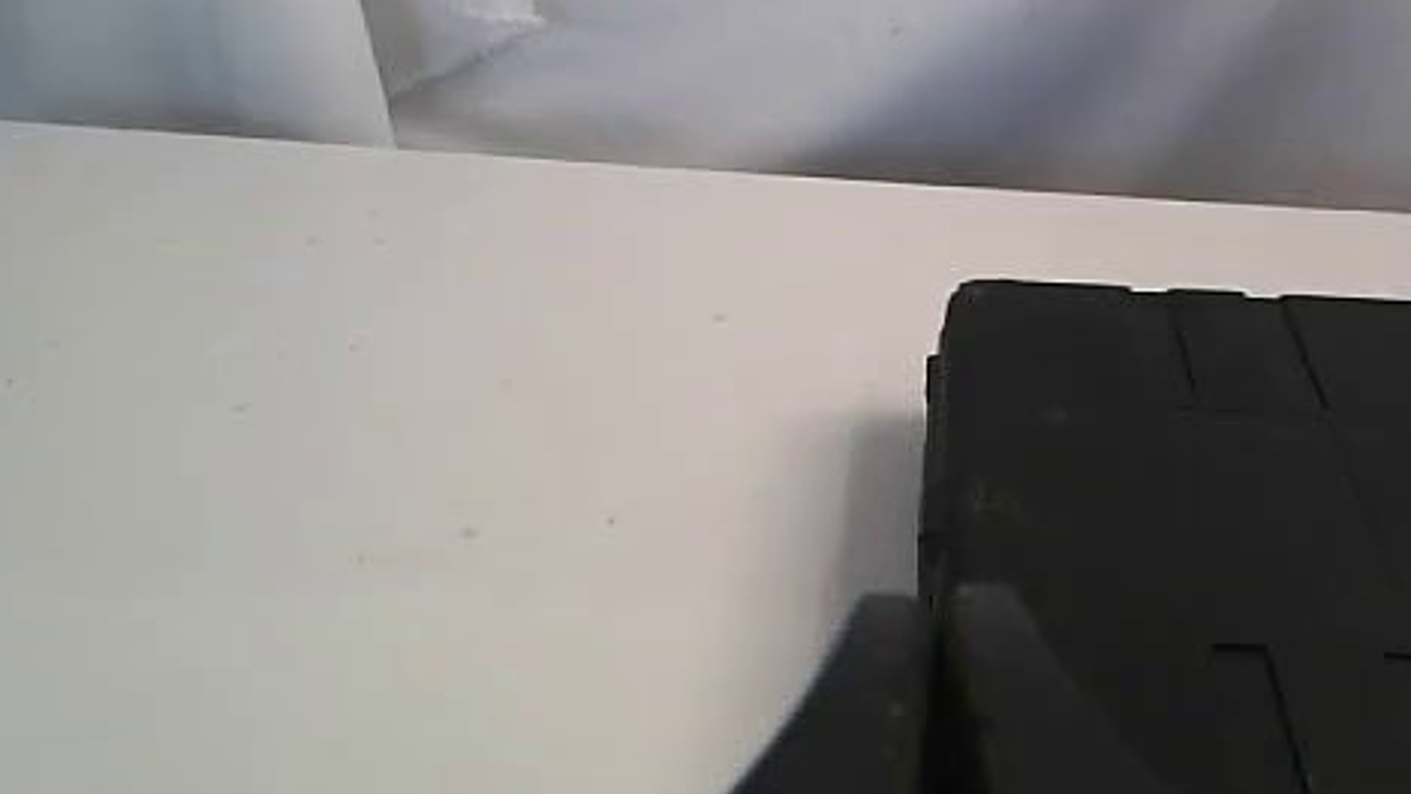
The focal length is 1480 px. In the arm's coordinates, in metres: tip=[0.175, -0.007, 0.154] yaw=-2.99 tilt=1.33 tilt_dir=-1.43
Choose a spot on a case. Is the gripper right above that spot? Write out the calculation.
Case: pixel (1379, 609)
Spot straight below the gripper: below the image
Error right in the image: about 0.113 m
Error up in the image: about 0.172 m
Image right, in the arm's axes = (cos(yaw), sin(yaw)) = (cos(-2.99), sin(-2.99)) = (-0.989, -0.151)
Image up, in the arm's axes = (-sin(yaw), cos(yaw)) = (0.151, -0.989)
Move = error right * image right + error up * image up = 0.113 * (-0.989, -0.151) + 0.172 * (0.151, -0.989) = (-0.086, -0.187) m
Goal = tip + move = (0.175, -0.007) + (-0.086, -0.187) = (0.089, -0.194) m
Length of the move = sqrt((-0.086)^2 + (-0.187)^2) = 0.206 m
Lined up (within 0.02 m)? 0.206 >= 0.02, so no
